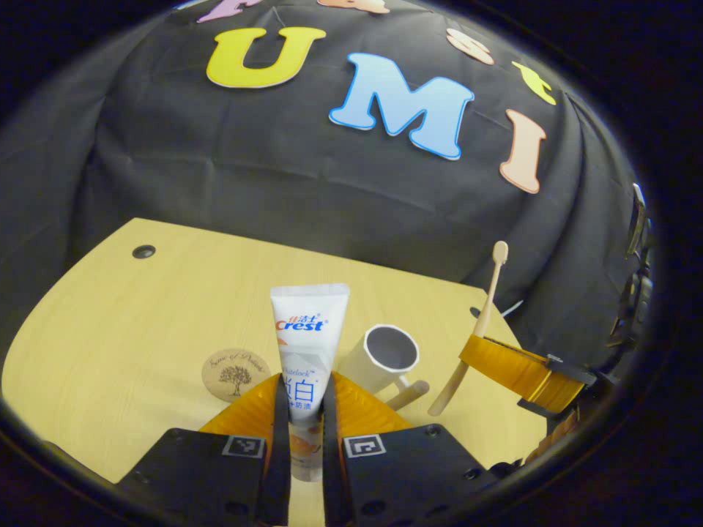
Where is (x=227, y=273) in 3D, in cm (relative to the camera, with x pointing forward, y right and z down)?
(47.2, -27.7, 2.5)

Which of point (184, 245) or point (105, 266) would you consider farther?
point (184, 245)

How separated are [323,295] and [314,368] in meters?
0.04

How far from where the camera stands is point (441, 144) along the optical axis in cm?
60.6

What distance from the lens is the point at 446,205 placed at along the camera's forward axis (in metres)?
0.72

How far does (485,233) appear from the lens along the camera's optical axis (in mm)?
788

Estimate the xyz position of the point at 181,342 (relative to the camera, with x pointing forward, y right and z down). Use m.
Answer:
(0.278, -0.263, 0.146)

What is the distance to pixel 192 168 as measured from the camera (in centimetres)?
56.6

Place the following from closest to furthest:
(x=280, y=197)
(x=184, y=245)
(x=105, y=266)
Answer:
(x=105, y=266)
(x=184, y=245)
(x=280, y=197)

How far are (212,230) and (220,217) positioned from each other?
0.212 feet

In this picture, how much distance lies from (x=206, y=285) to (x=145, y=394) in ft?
0.94

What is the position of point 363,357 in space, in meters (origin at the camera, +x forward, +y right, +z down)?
(0.278, 0.020, 0.135)

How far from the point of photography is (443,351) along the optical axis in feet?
1.56

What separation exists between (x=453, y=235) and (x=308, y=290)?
79.8cm

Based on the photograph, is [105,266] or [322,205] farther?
[322,205]

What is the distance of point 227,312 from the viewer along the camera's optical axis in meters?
0.38

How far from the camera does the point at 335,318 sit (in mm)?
97

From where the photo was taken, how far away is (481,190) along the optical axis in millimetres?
691

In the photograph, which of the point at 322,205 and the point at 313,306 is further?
the point at 322,205

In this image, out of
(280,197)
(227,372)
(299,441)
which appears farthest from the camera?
(280,197)

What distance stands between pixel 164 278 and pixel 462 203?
2.914 feet

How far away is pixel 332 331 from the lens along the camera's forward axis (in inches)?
3.81

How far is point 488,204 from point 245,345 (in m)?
0.87
